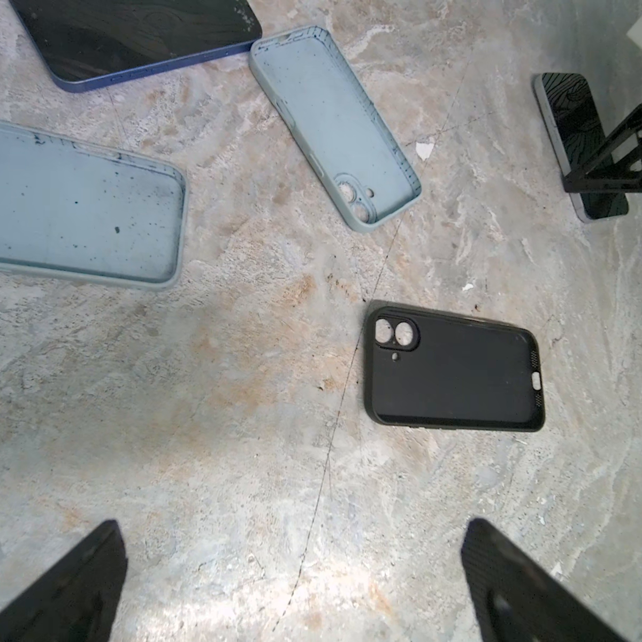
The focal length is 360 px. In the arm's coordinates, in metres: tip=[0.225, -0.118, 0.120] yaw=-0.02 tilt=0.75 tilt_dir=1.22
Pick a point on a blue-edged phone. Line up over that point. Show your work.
Blue-edged phone: at (142, 33)
Spot straight below the gripper: (226, 478)
Offset right in the image: about -0.063 m
Offset up in the image: about 0.257 m
Image right, in the arm's axes = (cos(yaw), sin(yaw)) = (cos(-0.02), sin(-0.02)) = (1.000, -0.020)
Image up, in the arm's axes = (-sin(yaw), cos(yaw)) = (0.020, 1.000)
Move = offset right * image right + offset up * image up = -0.063 * (1.000, -0.020) + 0.257 * (0.020, 1.000) = (-0.058, 0.258) m
Goal = tip + move = (0.225, -0.118) + (-0.058, 0.258) = (0.167, 0.140) m
Length of the move = sqrt((-0.058)^2 + 0.258^2) = 0.264 m
Lined up already (within 0.02 m)? 0.264 >= 0.02, so no
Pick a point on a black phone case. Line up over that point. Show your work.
Black phone case: at (452, 373)
Spot straight below the gripper: (226, 478)
Offset right in the image: about 0.162 m
Offset up in the image: about 0.060 m
Image right, in the arm's axes = (cos(yaw), sin(yaw)) = (cos(-0.02), sin(-0.02)) = (1.000, -0.020)
Image up, in the arm's axes = (-sin(yaw), cos(yaw)) = (0.020, 1.000)
Move = offset right * image right + offset up * image up = 0.162 * (1.000, -0.020) + 0.060 * (0.020, 1.000) = (0.163, 0.057) m
Goal = tip + move = (0.225, -0.118) + (0.163, 0.057) = (0.388, -0.061) m
Length of the move = sqrt(0.163^2 + 0.057^2) = 0.173 m
Lined up already (within 0.02 m)? 0.173 >= 0.02, so no
